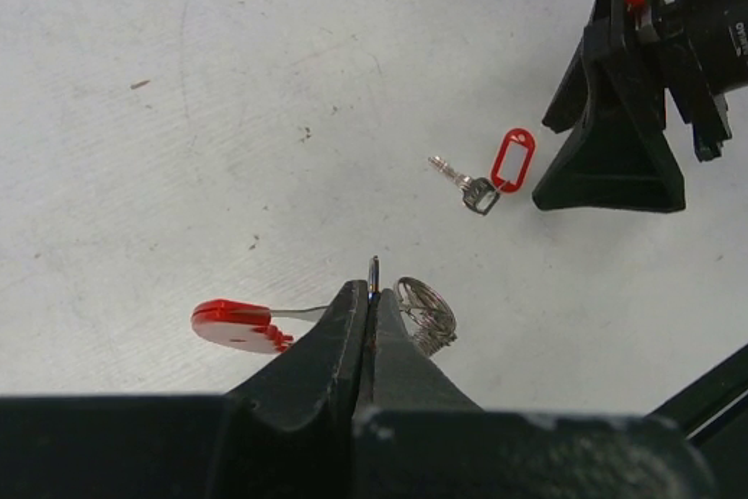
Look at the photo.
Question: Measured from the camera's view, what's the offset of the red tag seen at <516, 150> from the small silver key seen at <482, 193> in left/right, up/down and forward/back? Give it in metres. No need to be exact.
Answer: 0.03 meters right / 0.03 meters up / 0.01 meters forward

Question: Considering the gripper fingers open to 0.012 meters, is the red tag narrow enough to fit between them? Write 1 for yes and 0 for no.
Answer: 0

